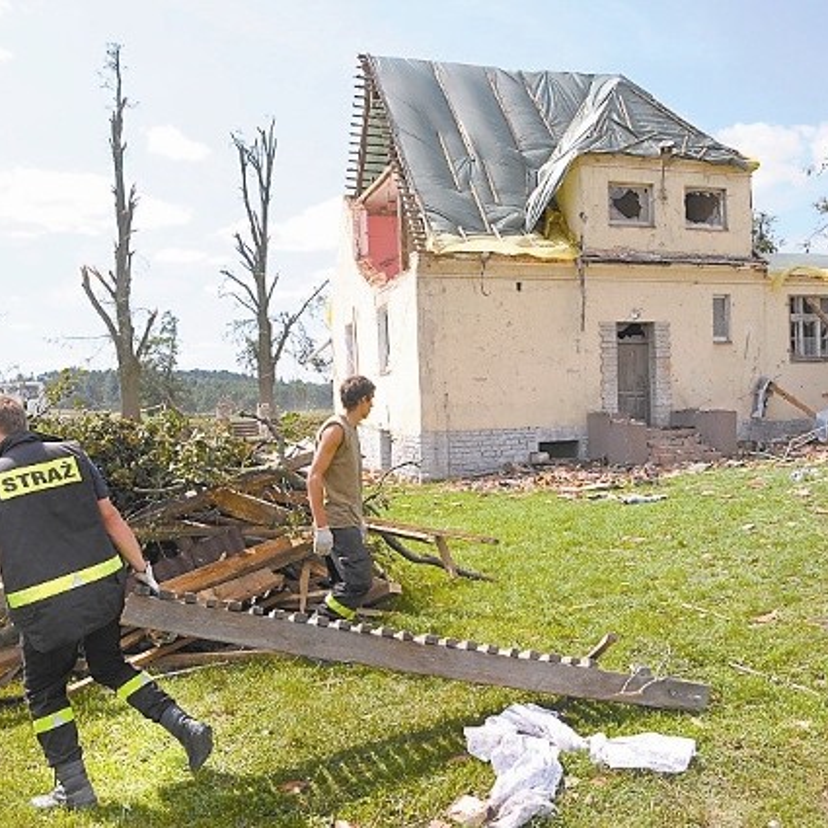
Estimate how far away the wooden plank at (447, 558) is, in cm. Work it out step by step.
Opposite edges: (438, 534), (455, 577)
True span ~ 43.0 cm
Span in the image = sqrt((455 - 438)**2 + (577 - 534)**2) = 46 px
Focal length ~ 830 px
Depth = focal length * true span / span in the image = 830 * 43.0 / 46 = 775.9 cm
